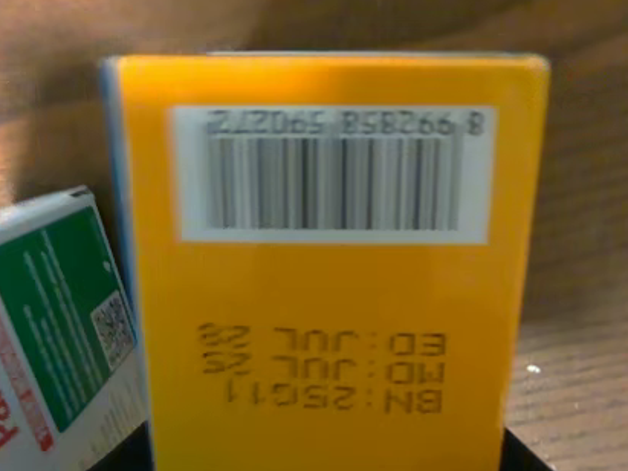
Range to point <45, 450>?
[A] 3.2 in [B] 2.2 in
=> [A] 3.2 in
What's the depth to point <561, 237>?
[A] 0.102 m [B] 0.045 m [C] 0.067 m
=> [A] 0.102 m
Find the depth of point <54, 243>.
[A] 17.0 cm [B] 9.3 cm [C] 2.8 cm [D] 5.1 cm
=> [B] 9.3 cm
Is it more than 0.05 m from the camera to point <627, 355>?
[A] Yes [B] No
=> [A] Yes
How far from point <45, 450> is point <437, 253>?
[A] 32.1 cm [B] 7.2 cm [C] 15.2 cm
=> [B] 7.2 cm
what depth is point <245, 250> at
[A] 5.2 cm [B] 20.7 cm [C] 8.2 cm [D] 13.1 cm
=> [A] 5.2 cm
